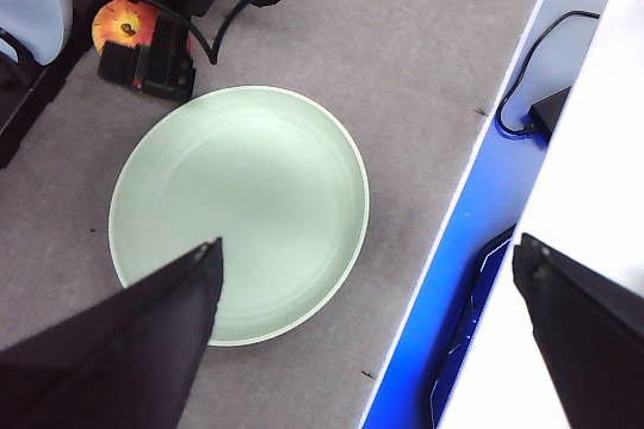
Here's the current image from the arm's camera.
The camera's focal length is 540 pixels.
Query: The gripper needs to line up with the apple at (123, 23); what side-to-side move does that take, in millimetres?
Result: Left: 195 millimetres.
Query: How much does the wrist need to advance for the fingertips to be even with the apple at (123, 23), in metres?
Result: About 0.323 metres.
